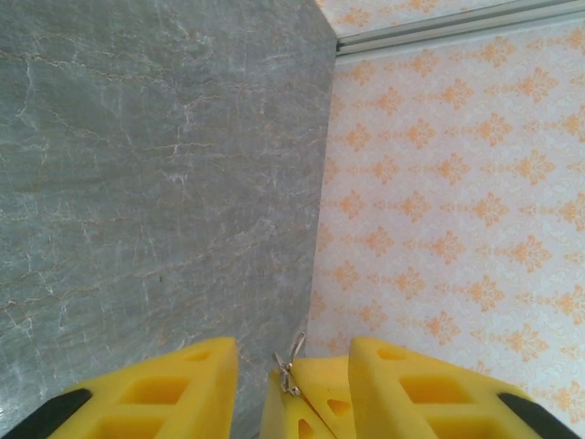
Pixel 356,184 is at a depth of 74 centimetres.
The camera is separated from pixel 124,378 by 7 centimetres.
Between pixel 50,123 and pixel 428,203, the one more in the foreground is pixel 50,123.
